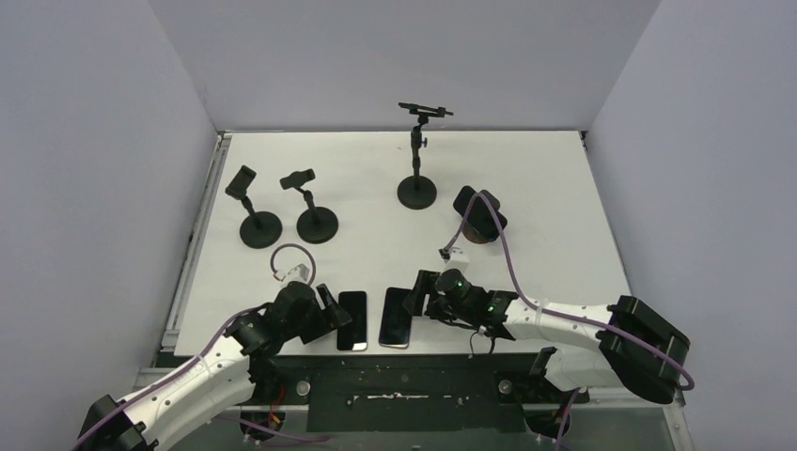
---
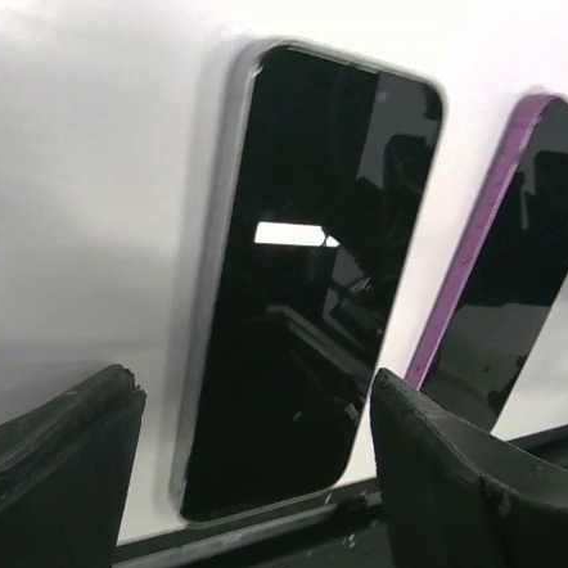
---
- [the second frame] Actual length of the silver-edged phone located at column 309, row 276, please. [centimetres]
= 14.0
